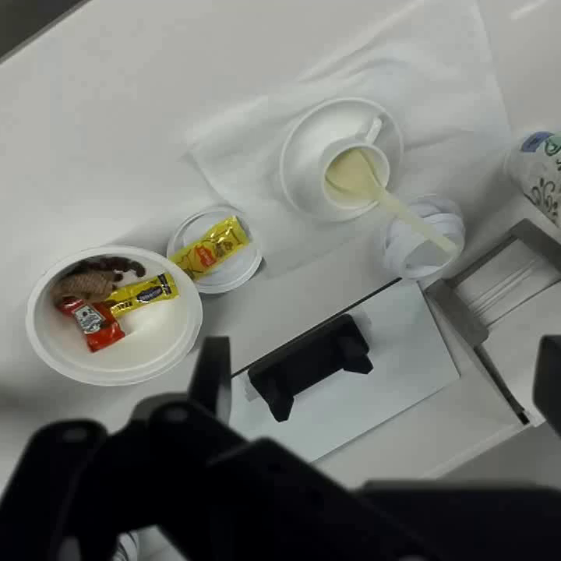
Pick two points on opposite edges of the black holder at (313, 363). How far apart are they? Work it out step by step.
True size ≈ 13.0 cm
Opposite edges: (261, 396), (363, 337)
Size in the image = √((363 - 261)² + (396 - 337)²) = 118 px
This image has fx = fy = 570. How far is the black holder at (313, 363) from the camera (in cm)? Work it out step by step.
Distance = focal length × true size / size in the image = 570 × 13.0 / 118 = 62.8 cm
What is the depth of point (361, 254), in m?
0.603
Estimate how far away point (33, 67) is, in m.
0.437
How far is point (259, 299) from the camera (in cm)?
60.4
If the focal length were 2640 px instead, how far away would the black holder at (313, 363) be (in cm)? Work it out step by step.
Distance = focal length × true size / size in the image = 2640 × 13.0 / 118 = 290.8 cm
